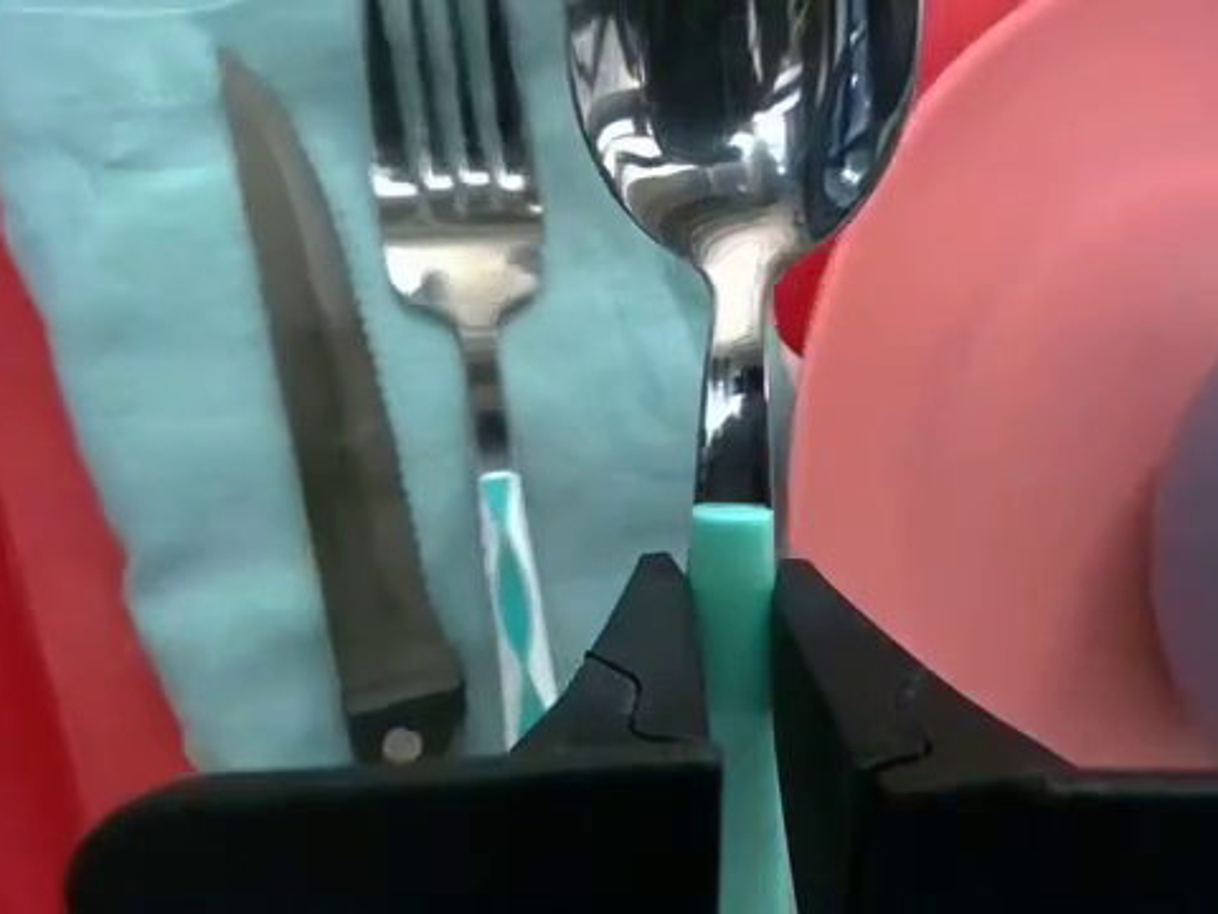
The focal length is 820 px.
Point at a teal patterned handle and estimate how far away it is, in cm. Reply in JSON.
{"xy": [529, 686], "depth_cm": 14.9}
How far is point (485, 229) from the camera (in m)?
0.149
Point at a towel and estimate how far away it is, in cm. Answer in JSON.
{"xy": [90, 74], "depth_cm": 12.9}
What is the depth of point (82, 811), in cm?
13.5
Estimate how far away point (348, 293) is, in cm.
14.3
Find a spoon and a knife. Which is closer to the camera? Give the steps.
Spoon: pixel (742, 92), depth ≈ 10.6 cm
Knife: pixel (399, 668), depth ≈ 14.4 cm
Depths: 10.6 < 14.4
Answer: spoon
